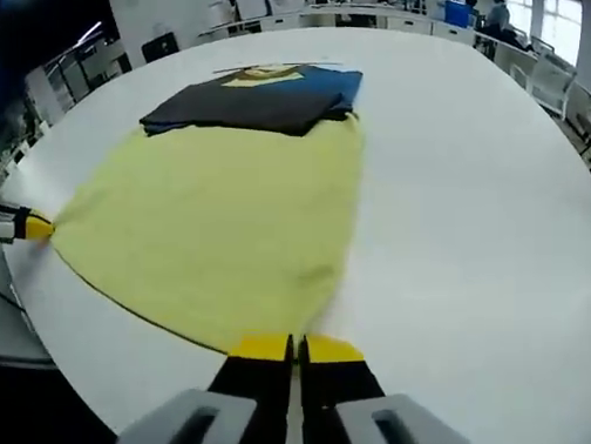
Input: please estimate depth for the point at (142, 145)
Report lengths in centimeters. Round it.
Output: 28 cm
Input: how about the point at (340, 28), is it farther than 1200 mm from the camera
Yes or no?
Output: No
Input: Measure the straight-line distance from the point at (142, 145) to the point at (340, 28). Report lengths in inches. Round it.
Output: 34 in
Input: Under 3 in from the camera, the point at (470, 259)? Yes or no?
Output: No
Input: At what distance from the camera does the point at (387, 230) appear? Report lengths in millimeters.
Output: 150 mm
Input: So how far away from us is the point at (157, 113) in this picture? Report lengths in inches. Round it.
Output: 13 in
